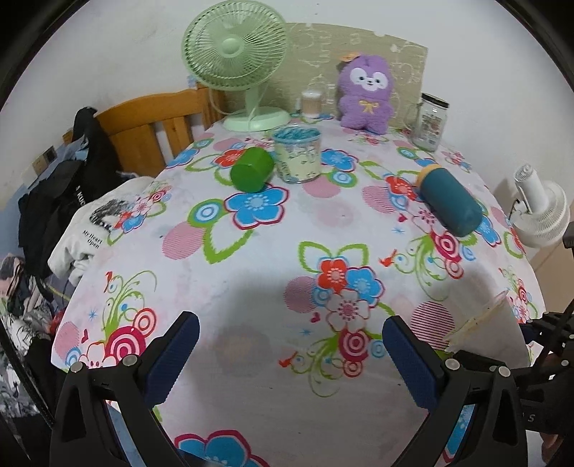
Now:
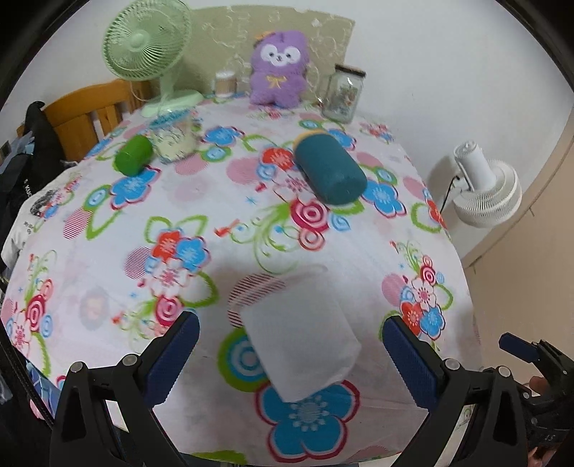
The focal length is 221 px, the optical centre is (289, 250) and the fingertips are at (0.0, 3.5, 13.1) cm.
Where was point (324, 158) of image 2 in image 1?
[455, 194]
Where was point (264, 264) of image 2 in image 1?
[429, 293]
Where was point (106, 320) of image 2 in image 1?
[268, 364]
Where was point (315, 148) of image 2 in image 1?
[444, 183]
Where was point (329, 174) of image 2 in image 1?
[463, 209]
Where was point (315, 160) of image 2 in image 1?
[446, 194]
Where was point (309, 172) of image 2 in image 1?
[438, 205]
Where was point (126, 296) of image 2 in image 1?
[296, 333]
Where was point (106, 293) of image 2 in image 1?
[262, 330]
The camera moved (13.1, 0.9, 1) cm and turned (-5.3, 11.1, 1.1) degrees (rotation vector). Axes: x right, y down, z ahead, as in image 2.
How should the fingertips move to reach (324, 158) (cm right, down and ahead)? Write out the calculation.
Match in image 1: (455, 194)
Lens distortion: too large to triangulate
Depth ≈ 24.9 cm
Right of the camera ≈ 4.2 cm
Down from the camera ≈ -11.1 cm
From the fingertips = (right, down, depth) - fingertips = (4.2, -11.1, 24.9) - (0.0, 3.5, 13.1) = (4.2, -14.6, 11.8) cm
Between the fingers? no
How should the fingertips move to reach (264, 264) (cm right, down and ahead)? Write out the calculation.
Match in image 1: (429, 293)
Lens distortion: too large to triangulate
Depth ≈ 21.2 cm
Right of the camera = (x - centre x) * depth / focal length = (264 - 289) * 21.2 / 221 = -2.4 cm
Down from the camera = (y - centre y) * depth / focal length = (264 - 250) * 21.2 / 221 = 1.3 cm
From the fingertips = (right, down, depth) - fingertips = (-2.4, 1.3, 21.2) - (0.0, 3.5, 13.1) = (-2.4, -2.2, 8.1) cm
Between the fingers? no
